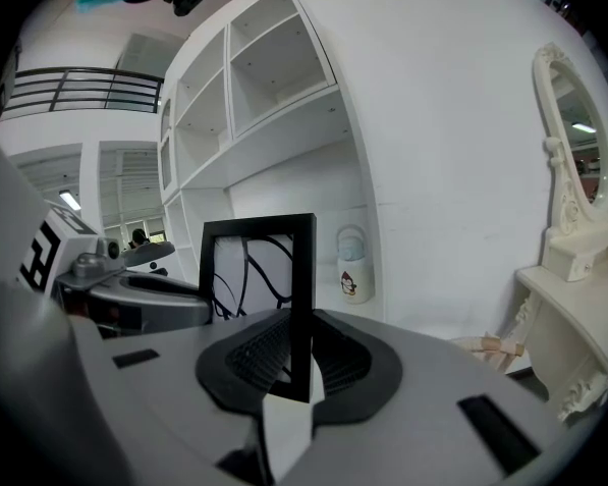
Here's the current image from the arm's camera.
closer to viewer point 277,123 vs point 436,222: Point 277,123.
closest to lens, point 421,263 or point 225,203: Point 421,263.
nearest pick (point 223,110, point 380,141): Point 380,141.
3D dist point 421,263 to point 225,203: 89 centimetres.
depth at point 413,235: 42 centimetres.
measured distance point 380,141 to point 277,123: 29 centimetres.
